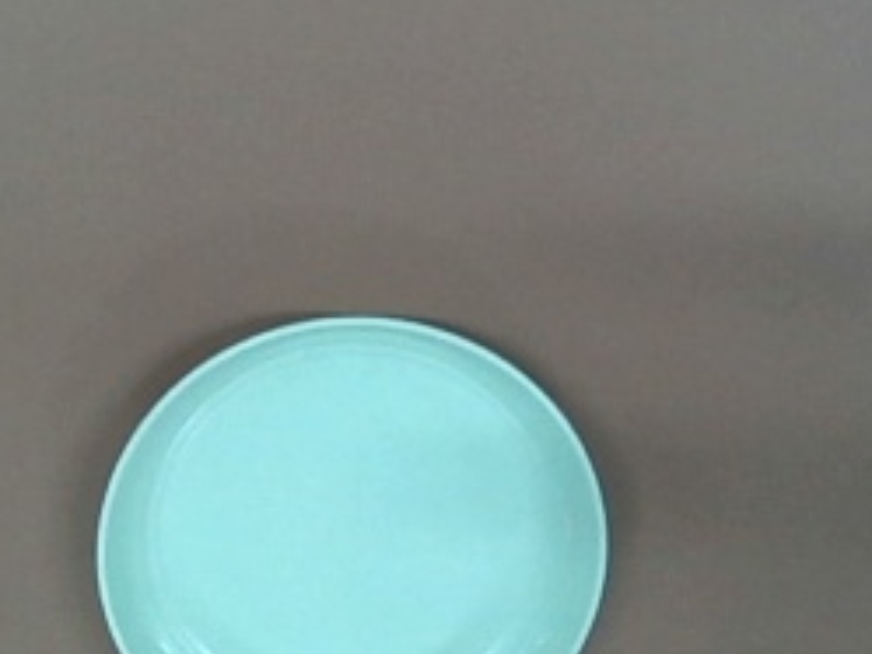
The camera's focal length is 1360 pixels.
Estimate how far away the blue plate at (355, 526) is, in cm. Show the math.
Real size: about 19.6 cm
Edges: (99, 550), (604, 550)
Size in pixels = 604 - 99 = 505 px
Distance from the camera = focal length * real size / size in pixels = 1360 * 19.6 / 505 = 52.8 cm
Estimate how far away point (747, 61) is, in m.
0.505
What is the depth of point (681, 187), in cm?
51.7
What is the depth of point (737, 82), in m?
0.507
